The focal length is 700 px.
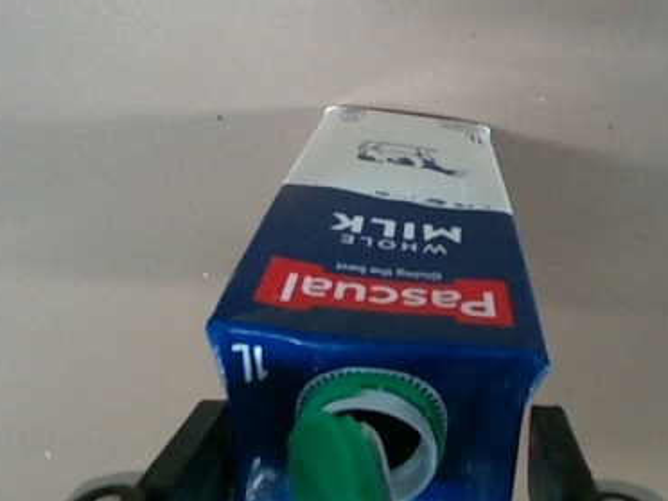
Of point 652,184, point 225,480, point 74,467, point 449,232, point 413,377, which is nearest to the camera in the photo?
point 413,377

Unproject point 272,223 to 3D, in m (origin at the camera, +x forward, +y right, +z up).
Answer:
(0.186, -0.016, 0.007)

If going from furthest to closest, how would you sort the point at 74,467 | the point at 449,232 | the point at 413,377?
the point at 74,467
the point at 449,232
the point at 413,377

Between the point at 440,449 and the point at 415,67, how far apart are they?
0.650ft

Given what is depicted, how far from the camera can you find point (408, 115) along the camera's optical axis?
0.308m

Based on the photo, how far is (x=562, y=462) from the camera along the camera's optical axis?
0.423ft

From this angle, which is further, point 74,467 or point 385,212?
point 74,467

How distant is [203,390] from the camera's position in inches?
15.34

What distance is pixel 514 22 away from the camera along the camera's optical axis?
0.938 ft

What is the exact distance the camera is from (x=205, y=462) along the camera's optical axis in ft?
0.474

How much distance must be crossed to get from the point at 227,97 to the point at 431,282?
18.6 centimetres

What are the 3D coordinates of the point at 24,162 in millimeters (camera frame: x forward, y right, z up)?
(342, -144, 42)

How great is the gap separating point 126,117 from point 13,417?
19.0cm

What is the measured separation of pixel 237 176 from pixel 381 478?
222mm

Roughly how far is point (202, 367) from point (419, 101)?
18.2 cm

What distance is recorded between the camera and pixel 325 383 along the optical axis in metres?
0.141

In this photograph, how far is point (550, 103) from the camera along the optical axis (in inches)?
11.78

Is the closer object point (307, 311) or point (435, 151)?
point (307, 311)

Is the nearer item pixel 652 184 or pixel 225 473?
pixel 225 473

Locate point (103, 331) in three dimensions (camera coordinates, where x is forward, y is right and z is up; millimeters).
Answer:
(379, -117, -41)

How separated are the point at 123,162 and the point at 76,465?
0.189 meters

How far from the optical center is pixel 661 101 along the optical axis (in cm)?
29.2

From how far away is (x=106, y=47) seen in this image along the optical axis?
0.313 meters
